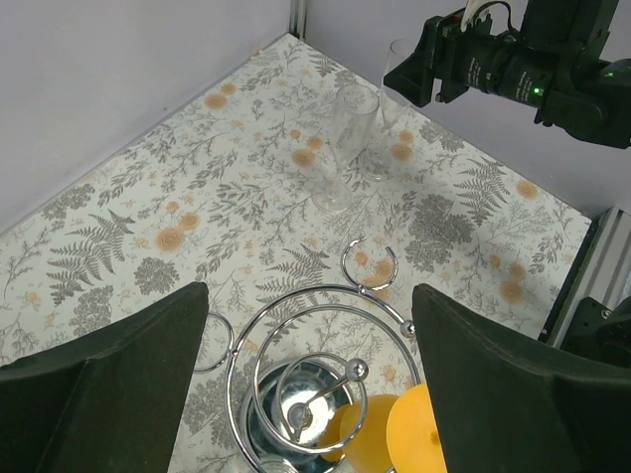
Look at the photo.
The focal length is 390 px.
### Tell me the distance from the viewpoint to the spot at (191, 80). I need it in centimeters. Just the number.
69.7

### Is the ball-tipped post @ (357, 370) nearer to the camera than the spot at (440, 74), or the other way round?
ball-tipped post @ (357, 370)

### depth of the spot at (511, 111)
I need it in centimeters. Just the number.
70.0

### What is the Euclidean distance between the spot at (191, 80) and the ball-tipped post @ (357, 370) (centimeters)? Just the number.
64.6

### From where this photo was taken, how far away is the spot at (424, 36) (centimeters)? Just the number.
43.0

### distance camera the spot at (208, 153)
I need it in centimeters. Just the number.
66.2

